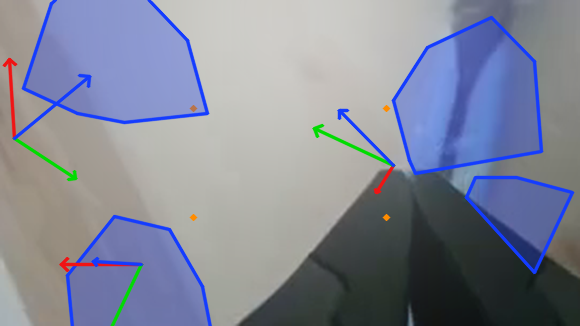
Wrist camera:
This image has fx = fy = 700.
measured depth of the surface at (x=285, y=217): 5.2in
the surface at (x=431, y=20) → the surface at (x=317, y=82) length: 1.0in
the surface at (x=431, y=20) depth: 4.8in
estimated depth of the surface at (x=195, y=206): 5.6in
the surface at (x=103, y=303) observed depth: 6.0in
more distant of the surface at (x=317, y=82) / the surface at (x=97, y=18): the surface at (x=97, y=18)
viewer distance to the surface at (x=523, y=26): 4.5in
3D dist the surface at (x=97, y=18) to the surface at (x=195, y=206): 1.9in
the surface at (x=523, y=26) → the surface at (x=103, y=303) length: 4.0in
